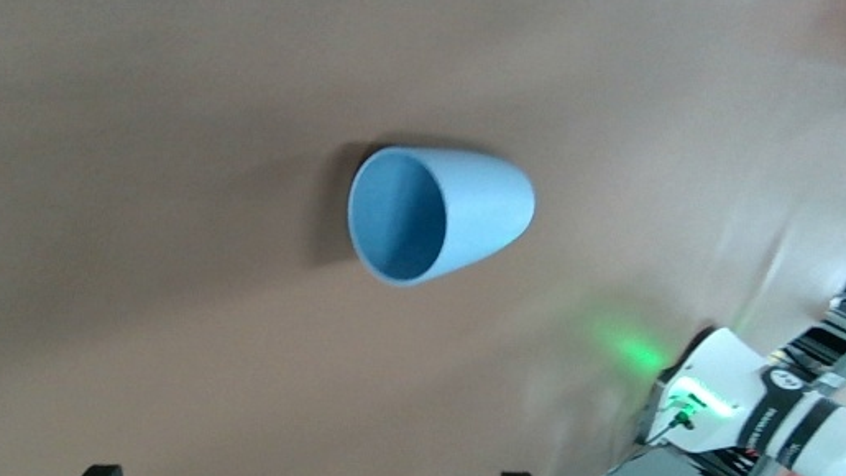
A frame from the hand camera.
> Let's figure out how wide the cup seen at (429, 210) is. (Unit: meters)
0.069 m
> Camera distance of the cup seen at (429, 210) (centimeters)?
39.3 cm
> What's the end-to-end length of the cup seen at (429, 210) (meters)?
0.115 m
